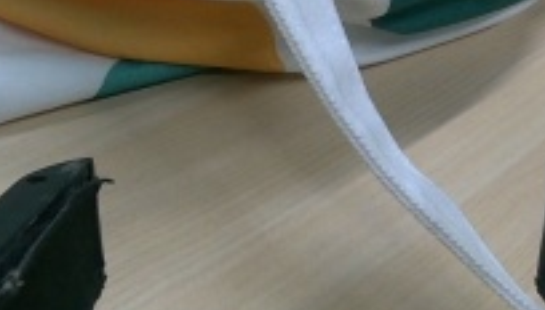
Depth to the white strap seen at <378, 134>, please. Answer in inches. 5.3 inches.
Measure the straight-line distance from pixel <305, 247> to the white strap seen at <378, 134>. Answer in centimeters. 5.0 centimeters.
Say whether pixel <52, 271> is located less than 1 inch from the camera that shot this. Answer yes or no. No.
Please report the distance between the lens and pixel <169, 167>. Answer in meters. 0.182 meters.
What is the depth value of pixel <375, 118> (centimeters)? 13.7 centimeters.
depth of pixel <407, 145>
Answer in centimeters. 20.1 centimeters.
